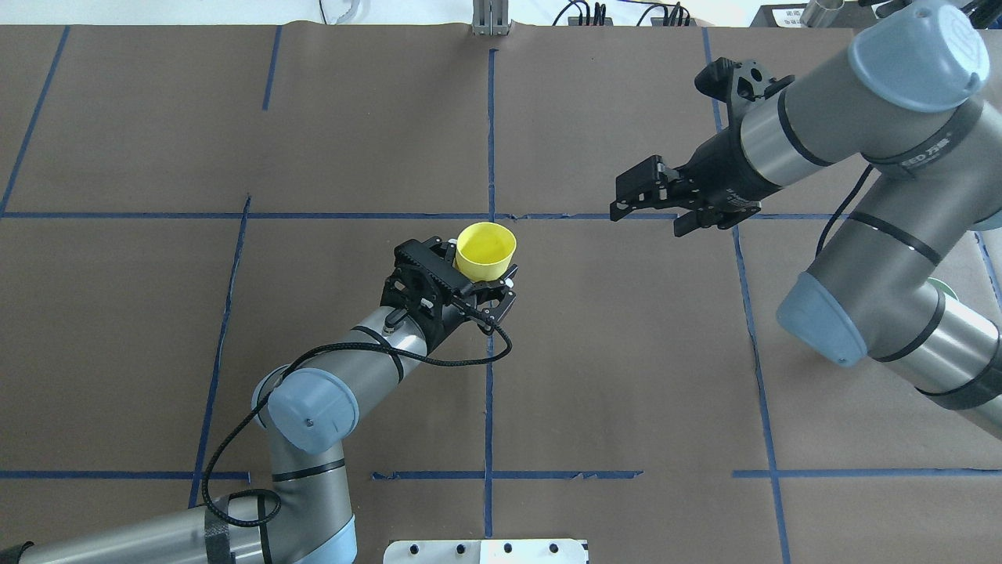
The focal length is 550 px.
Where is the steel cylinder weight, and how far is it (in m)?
(816, 13), 1.077 m
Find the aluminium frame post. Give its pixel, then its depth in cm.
(490, 17), 99.2 cm
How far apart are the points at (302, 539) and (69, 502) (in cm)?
42.8
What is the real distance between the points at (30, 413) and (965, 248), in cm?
144.1
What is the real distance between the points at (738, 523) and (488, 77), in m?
0.818
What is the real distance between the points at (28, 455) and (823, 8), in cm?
153.0
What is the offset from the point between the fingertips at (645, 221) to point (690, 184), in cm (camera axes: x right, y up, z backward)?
1.6, 2.4, 10.5
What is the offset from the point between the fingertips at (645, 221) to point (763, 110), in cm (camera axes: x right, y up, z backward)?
5.1, 7.3, 18.2
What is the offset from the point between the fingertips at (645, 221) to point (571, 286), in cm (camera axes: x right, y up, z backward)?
-6.0, -7.8, -21.7
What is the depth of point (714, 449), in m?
0.770
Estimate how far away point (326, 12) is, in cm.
118.3
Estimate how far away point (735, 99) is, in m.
0.496
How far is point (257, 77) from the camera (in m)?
0.988
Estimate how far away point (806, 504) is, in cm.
74.6
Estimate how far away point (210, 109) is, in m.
0.972
